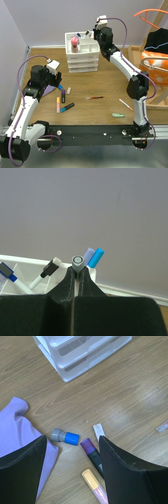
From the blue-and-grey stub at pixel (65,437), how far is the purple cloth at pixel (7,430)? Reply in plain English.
The actual distance between the blue-and-grey stub at pixel (65,437) and the purple cloth at pixel (7,430) is close to 141 mm.
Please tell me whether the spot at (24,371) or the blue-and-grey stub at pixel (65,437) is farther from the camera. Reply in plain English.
Seen from the camera, of the spot at (24,371) and the blue-and-grey stub at pixel (65,437) the further one is the spot at (24,371).
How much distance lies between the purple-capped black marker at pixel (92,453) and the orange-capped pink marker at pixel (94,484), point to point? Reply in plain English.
The purple-capped black marker at pixel (92,453) and the orange-capped pink marker at pixel (94,484) sit about 69 mm from each other.
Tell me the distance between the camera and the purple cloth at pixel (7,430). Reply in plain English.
The purple cloth at pixel (7,430) sits 318 mm from the camera.
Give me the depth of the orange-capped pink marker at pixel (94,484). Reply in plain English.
The range from the camera to the orange-capped pink marker at pixel (94,484) is 307 mm.
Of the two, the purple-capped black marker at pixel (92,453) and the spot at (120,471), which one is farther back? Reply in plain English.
Between the purple-capped black marker at pixel (92,453) and the spot at (120,471), the object deeper in the scene is the purple-capped black marker at pixel (92,453).
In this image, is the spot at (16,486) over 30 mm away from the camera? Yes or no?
Yes.
